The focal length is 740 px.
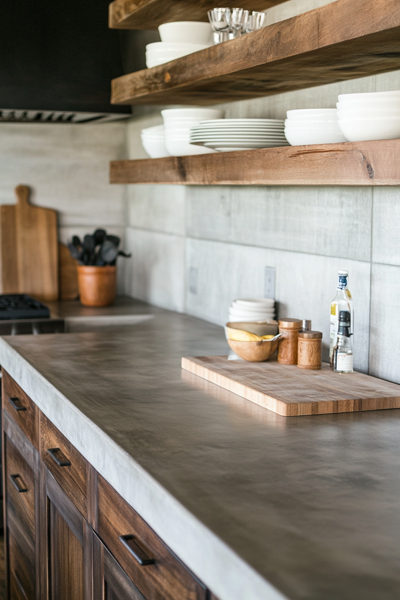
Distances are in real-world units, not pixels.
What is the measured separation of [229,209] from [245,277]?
27 cm

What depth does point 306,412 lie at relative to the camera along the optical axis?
1466 millimetres

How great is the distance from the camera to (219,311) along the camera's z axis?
268 cm

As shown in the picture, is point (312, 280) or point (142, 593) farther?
point (312, 280)

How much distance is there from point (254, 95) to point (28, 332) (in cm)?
124

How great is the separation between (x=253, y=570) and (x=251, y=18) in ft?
4.90

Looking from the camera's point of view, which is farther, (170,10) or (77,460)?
(170,10)

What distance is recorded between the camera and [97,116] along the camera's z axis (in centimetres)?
317

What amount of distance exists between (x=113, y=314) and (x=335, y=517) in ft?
7.00

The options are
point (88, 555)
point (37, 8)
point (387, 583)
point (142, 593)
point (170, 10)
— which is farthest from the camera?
point (37, 8)

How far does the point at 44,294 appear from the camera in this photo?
3.52m

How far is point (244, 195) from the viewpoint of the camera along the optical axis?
8.06 feet

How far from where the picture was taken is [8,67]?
296cm

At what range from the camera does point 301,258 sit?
2107 millimetres

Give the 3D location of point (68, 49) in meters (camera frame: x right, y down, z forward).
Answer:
(-0.54, -1.04, 3.06)

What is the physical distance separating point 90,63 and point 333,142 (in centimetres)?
186

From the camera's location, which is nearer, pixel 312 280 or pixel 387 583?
pixel 387 583

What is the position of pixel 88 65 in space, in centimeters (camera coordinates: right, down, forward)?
(-46, -98, 309)

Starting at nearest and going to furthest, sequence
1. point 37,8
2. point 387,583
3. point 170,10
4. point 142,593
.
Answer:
point 387,583
point 142,593
point 170,10
point 37,8

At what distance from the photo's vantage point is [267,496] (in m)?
1.04

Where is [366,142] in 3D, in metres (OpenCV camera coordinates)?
(0.30, -0.28, 1.32)

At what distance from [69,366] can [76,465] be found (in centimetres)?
43

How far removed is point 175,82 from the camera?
2.01 m
